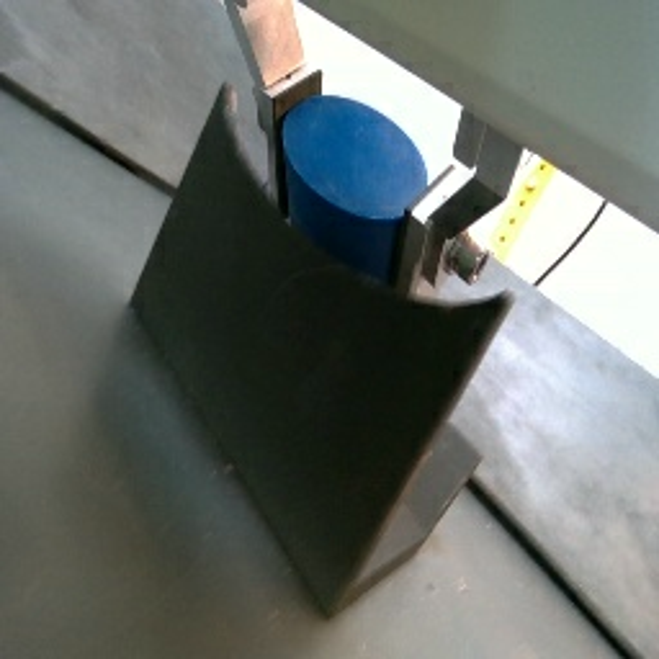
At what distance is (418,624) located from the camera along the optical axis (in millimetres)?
126

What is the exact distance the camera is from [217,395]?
13.2 cm

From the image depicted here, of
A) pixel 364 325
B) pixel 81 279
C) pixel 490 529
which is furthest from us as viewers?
pixel 490 529

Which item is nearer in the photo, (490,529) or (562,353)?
(490,529)

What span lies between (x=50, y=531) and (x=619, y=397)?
1.331ft

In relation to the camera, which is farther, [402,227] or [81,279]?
[81,279]

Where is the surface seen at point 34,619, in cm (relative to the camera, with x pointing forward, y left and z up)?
(6.0, 4.3, -3.2)

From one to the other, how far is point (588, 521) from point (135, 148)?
0.418 m

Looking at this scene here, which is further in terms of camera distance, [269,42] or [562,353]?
[562,353]

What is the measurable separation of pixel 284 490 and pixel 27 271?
0.099m

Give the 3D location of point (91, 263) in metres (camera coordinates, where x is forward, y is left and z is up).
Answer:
(0.165, 0.095, 0.021)

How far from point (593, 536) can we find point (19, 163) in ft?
1.254

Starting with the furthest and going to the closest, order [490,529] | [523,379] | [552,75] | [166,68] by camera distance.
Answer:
[166,68] → [523,379] → [490,529] → [552,75]

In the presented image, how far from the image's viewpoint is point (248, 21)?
0.382 feet

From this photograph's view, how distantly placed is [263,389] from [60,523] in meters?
0.059

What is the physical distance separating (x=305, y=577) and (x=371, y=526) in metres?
0.023

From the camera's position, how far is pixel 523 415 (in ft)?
1.073

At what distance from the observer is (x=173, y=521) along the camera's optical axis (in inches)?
3.67

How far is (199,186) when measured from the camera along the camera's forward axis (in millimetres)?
149

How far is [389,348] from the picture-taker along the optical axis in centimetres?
10.3

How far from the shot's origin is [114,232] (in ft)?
0.692

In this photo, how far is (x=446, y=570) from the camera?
6.66 inches

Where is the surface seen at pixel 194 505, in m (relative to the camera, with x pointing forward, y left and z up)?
(0.101, 0.032, -0.033)
